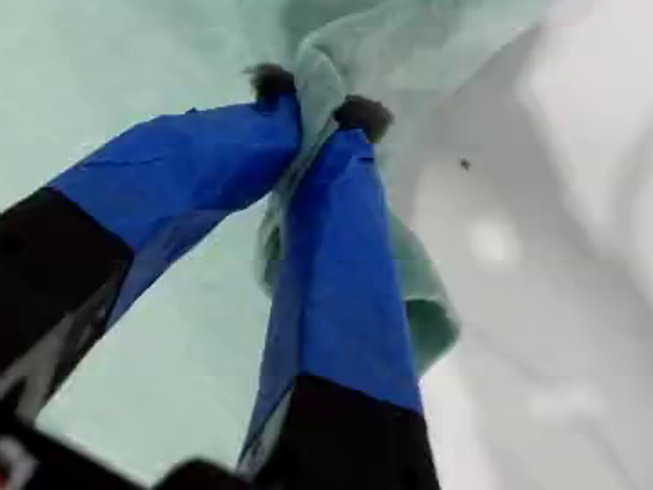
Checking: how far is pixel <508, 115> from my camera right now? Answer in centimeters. 25.2 cm
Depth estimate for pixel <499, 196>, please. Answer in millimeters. 264 mm
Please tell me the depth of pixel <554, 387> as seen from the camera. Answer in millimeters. 283 mm
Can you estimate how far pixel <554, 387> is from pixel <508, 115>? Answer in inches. 3.5 in
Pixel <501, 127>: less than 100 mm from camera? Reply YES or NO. NO
